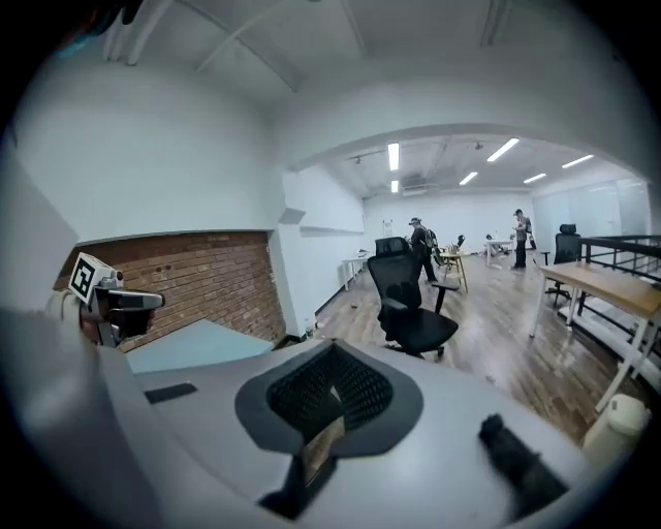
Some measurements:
3D distance between the point at column 352, row 248 and the point at column 385, row 139:
397 cm.
larger camera distance the point at column 352, row 248 or the point at column 385, row 139:
The point at column 352, row 248.
the point at column 322, row 276 distance from lens:
304 cm.
farther from viewpoint the point at column 310, row 279 vs the point at column 384, row 246:
The point at column 310, row 279.
